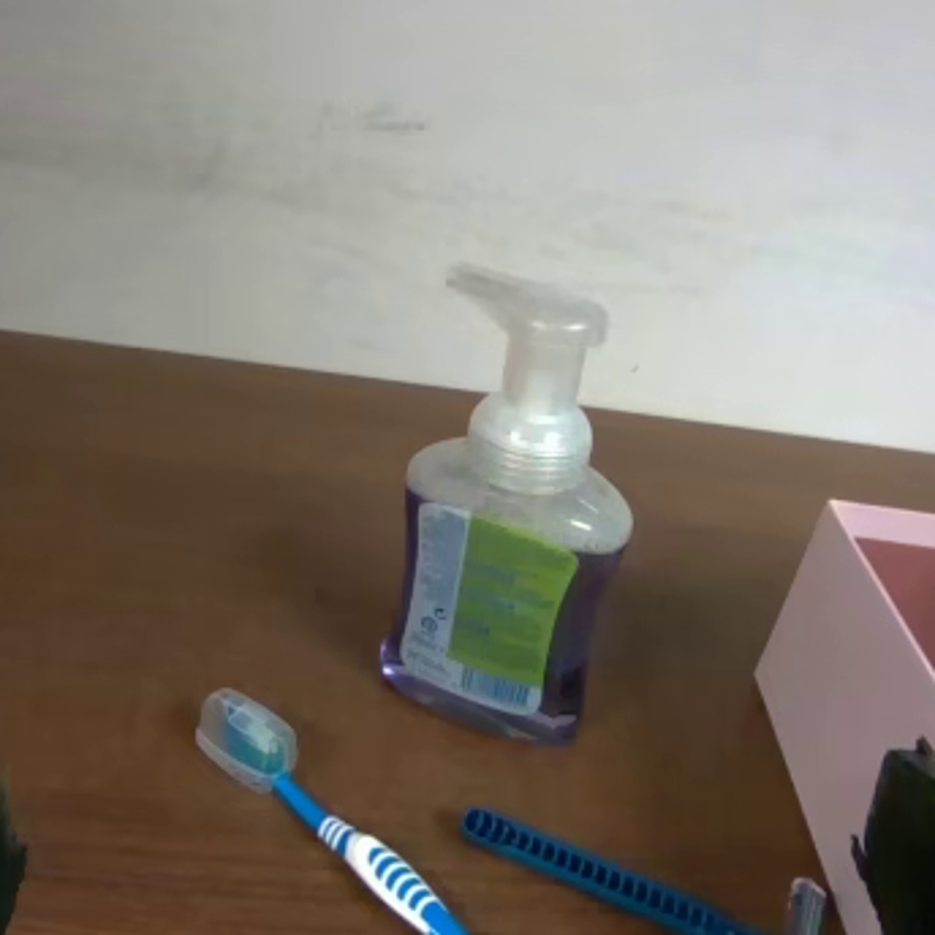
Operator: How far is the bottle @ (515,515) from where the fingertips are?
A: 0.115 m
B: 0.200 m
Robot: B
Operator: Tell me the along-axis distance from the gripper's tips to the blue-and-white toothbrush.
A: 0.163 m
B: 0.528 m
C: 0.951 m
D: 0.293 m
Robot: A
Operator: Estimate how far the blue-and-white toothbrush sits to the left or right of the gripper tips.
A: 0.070 m right
B: 0.070 m left
Robot: B
